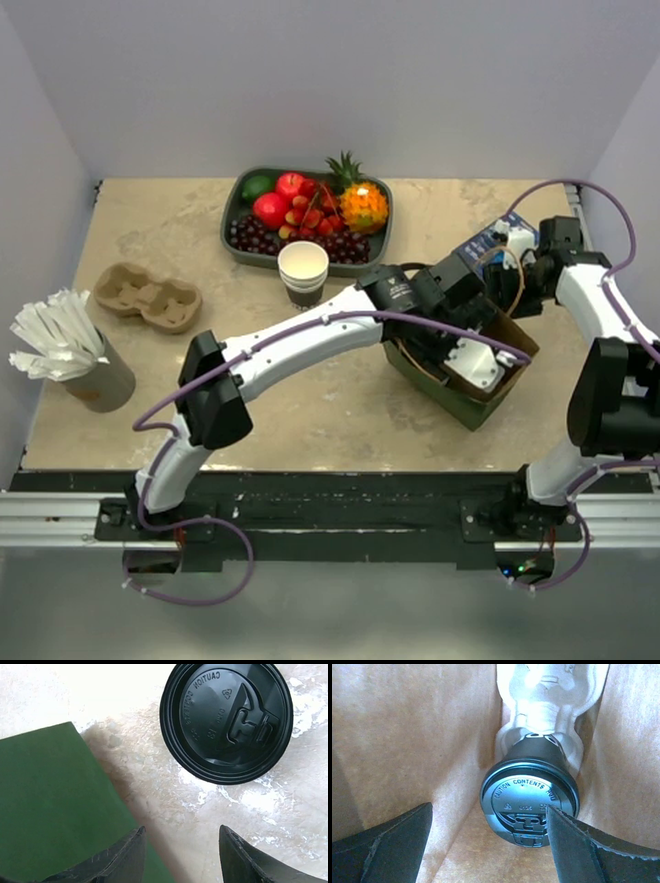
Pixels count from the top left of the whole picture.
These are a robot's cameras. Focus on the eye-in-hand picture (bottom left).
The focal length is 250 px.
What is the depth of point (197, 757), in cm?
19.4
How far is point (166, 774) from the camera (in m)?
0.226
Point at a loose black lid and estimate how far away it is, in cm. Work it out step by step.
Position in the image: (226, 712)
Endpoints: (159, 715), (292, 715)
Apparent size = 292 − 159 = 133 px
Physical size ≈ 9.3 cm
Depth = focal length × physical size / apparent size = 250 × 9.3 / 133 = 17.5 cm
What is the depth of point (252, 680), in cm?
15.7
